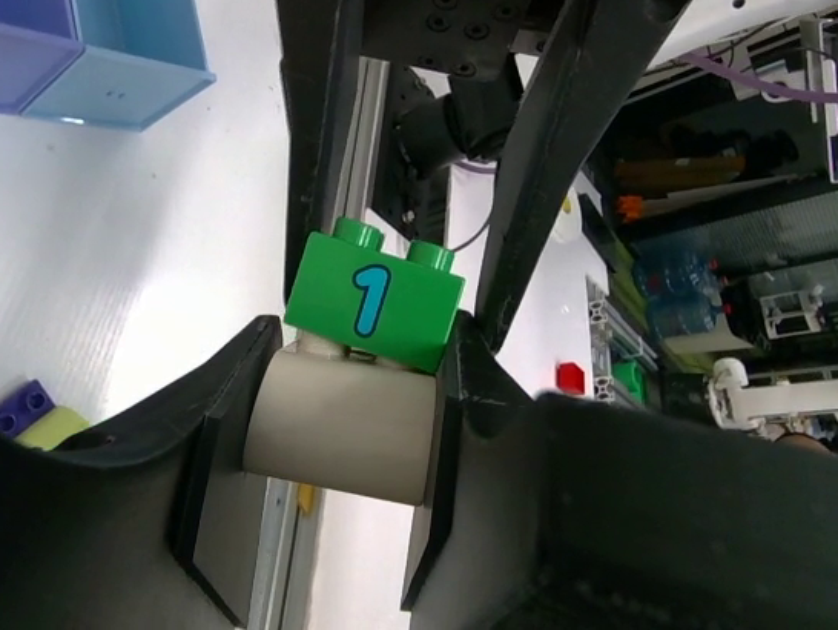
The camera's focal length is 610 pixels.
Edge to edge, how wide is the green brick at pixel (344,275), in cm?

1.9 centimeters

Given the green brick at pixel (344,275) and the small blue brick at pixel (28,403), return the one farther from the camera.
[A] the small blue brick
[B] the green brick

A

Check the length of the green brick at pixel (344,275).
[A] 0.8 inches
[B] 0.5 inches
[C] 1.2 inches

C

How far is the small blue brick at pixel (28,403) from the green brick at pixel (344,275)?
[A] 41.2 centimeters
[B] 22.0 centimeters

B

